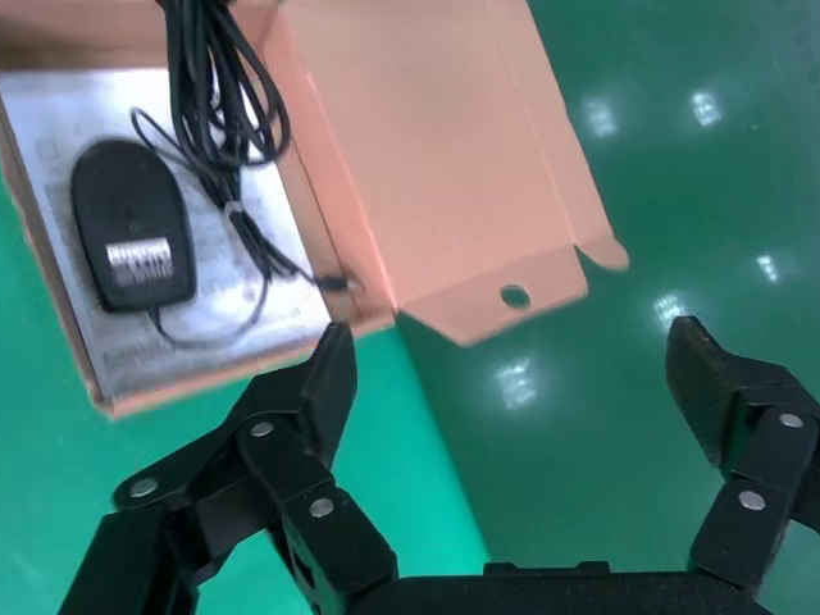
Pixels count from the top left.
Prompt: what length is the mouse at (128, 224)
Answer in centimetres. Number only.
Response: 11

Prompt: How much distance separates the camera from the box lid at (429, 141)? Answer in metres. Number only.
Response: 0.42

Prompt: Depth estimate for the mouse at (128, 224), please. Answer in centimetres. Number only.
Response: 33

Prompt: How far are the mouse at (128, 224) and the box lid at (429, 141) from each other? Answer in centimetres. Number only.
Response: 21

